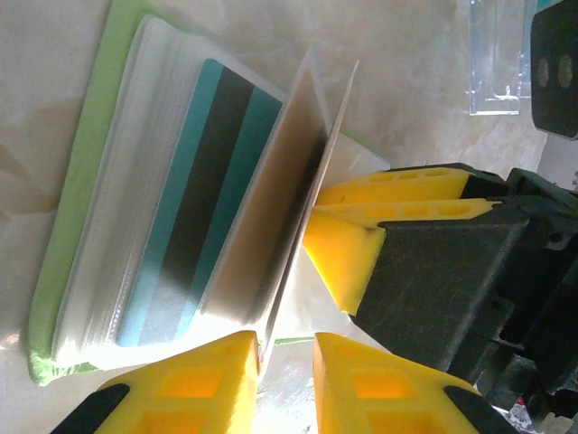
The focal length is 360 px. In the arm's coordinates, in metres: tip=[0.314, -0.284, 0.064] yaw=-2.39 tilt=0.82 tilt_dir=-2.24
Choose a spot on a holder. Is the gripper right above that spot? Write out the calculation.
Holder: at (86, 191)
Spot straight below the gripper: (225, 310)
Error right in the image ≈ -0.027 m
Error up in the image ≈ 0.039 m
Image right, in the arm's axes = (cos(yaw), sin(yaw)) = (cos(-2.39), sin(-2.39)) = (-0.731, -0.683)
Image up, in the arm's axes = (-sin(yaw), cos(yaw)) = (0.683, -0.731)
Move = error right · image right + error up · image up = -0.027 · (-0.731, -0.683) + 0.039 · (0.683, -0.731) = (0.046, -0.010) m
Target = tip + move = (0.314, -0.284) + (0.046, -0.010) = (0.360, -0.294) m
Distance to move = √(0.046² + (-0.010)²) = 0.047 m
Lined up (within 0.02 m)? 0.047 ≥ 0.02, so no
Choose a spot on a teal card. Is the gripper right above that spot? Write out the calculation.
Teal card: at (199, 209)
Spot straight below the gripper: (225, 310)
Error right in the image ≈ 0.005 m (as if seen from straight overhead; perspective puts the point's pixel left of the landing spot)
Error up in the image ≈ 0.027 m
Image right, in the arm's axes = (cos(yaw), sin(yaw)) = (cos(-2.39), sin(-2.39)) = (-0.731, -0.683)
Image up, in the arm's axes = (-sin(yaw), cos(yaw)) = (0.683, -0.731)
Move = error right · image right + error up · image up = 0.005 · (-0.731, -0.683) + 0.027 · (0.683, -0.731) = (0.015, -0.023) m
Target = tip + move = (0.314, -0.284) + (0.015, -0.023) = (0.329, -0.307) m
Distance to move = √(0.015² + (-0.023)²) = 0.027 m
Lined up (within 0.02 m)? 0.027 ≥ 0.02, so no
